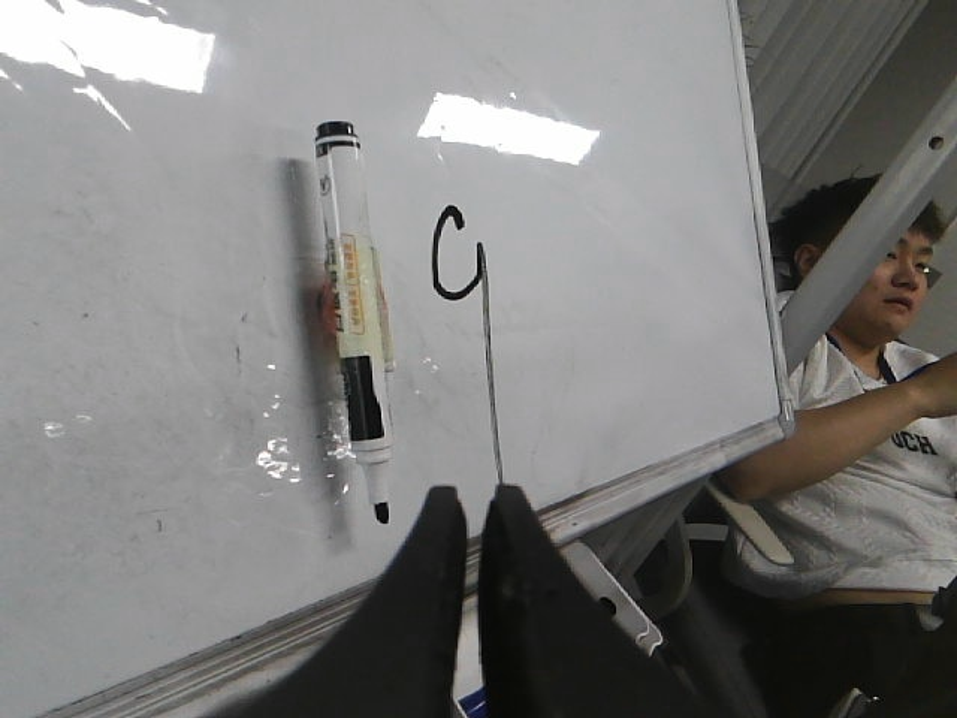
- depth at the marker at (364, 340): 0.249 metres
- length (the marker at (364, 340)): 0.145 metres
